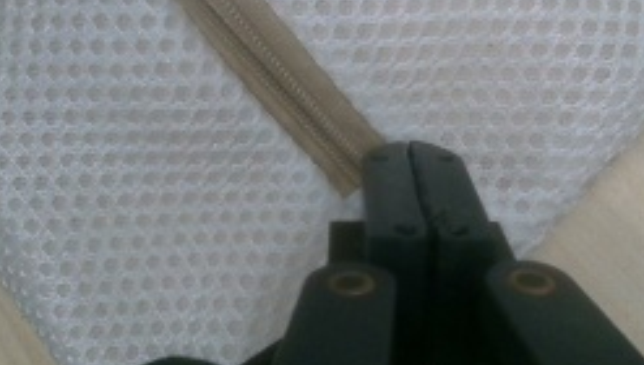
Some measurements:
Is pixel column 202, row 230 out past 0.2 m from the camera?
No

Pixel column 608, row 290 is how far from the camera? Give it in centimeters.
10.2 cm

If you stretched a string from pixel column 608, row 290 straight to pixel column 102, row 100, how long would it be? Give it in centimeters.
9.8 cm

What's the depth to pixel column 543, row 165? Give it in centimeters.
9.8 cm

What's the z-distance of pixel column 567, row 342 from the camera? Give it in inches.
2.1 in

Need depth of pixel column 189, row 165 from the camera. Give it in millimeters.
101 mm

